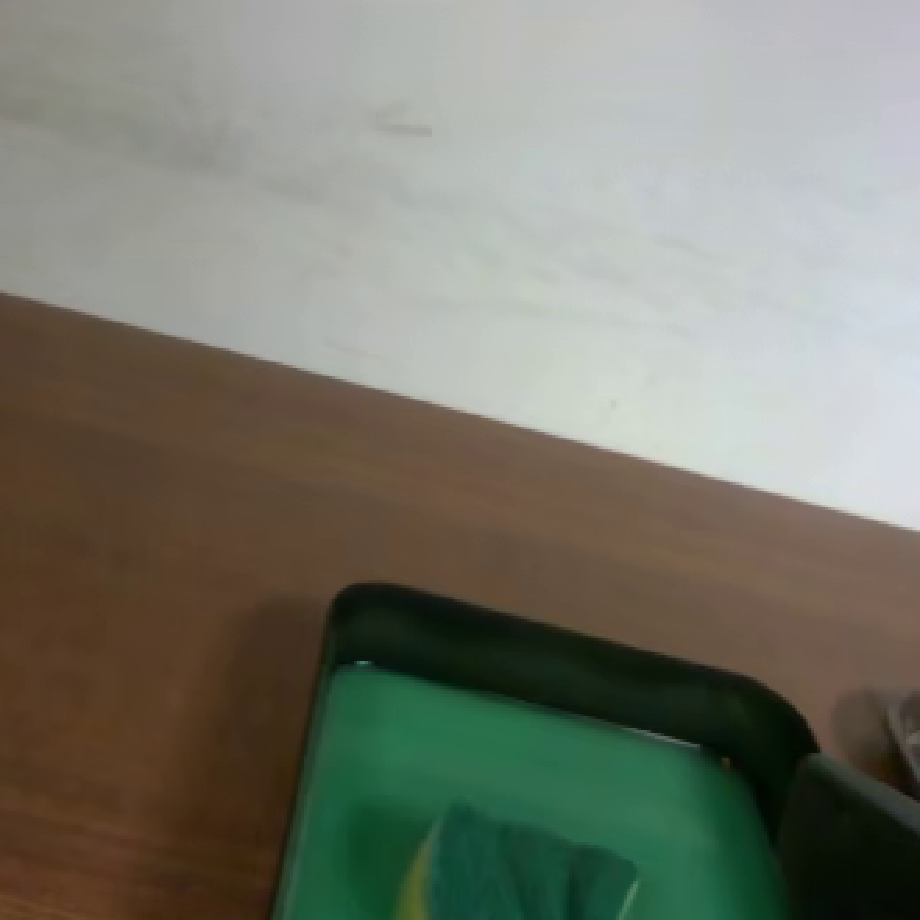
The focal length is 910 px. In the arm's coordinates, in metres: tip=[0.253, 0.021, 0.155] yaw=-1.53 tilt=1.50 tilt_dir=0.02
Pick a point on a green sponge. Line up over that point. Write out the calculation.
Green sponge: pixel (514, 899)
Where the gripper would land: below the picture
Gap right in the picture ~ 0.082 m
Gap up in the picture ~ 0.100 m
Picture right, in the arm's axes = (cos(yaw), sin(yaw)) = (cos(-1.53), sin(-1.53)) = (0.041, -0.999)
Picture up, in the arm's axes = (-sin(yaw), cos(yaw)) = (0.999, 0.041)
Move = gap right * picture right + gap up * picture up = 0.082 * (0.041, -0.999) + 0.100 * (0.999, 0.041) = (0.103, -0.078) m
Target = tip + move = (0.253, 0.021) + (0.103, -0.078) = (0.356, -0.057) m
Distance to move = sqrt(0.103**2 + (-0.078)**2) = 0.129 m
Lined up before moving (within 0.02 m)? 0.129 >= 0.02, so no
